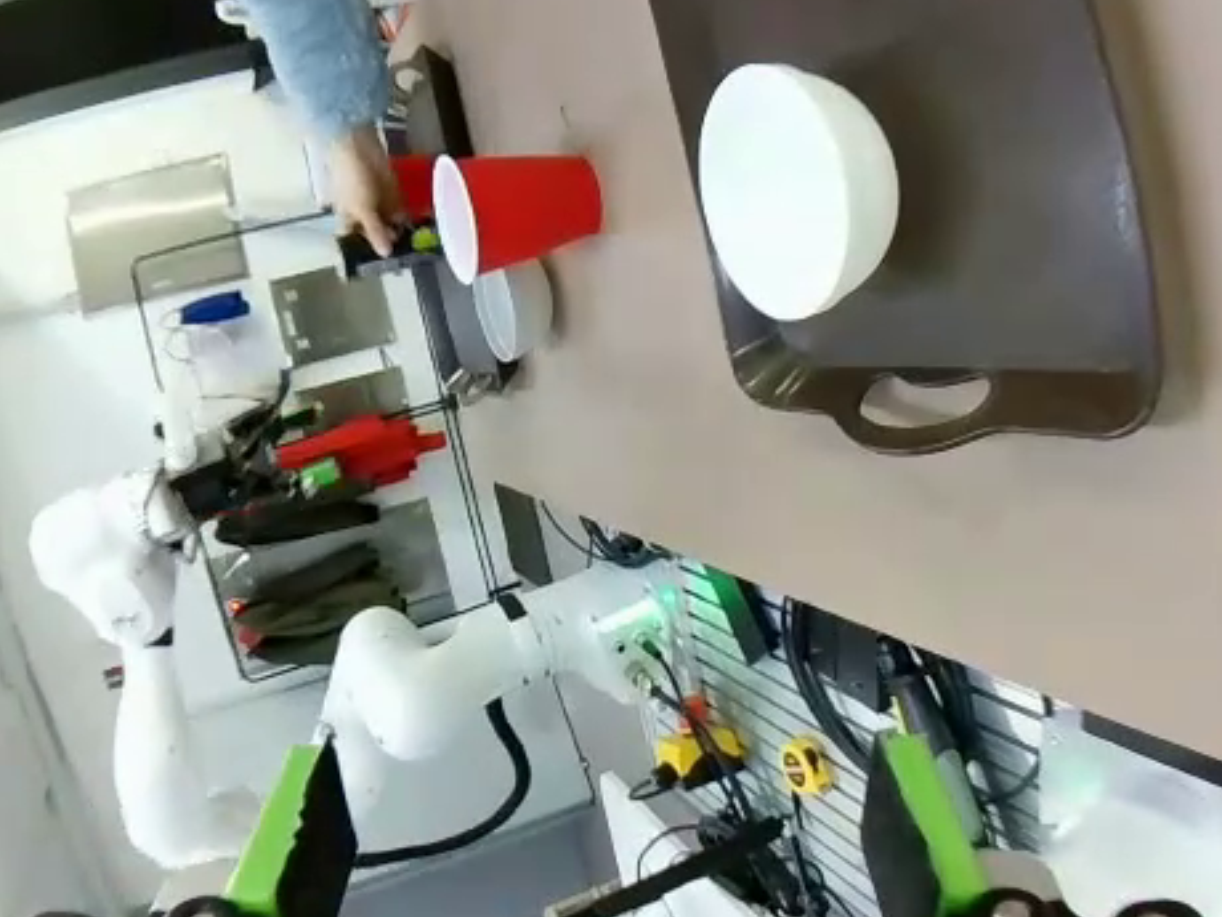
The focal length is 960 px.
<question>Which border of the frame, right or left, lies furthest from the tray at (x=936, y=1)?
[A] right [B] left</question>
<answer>[B] left</answer>
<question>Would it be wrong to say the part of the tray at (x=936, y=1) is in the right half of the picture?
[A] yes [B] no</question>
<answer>[B] no</answer>
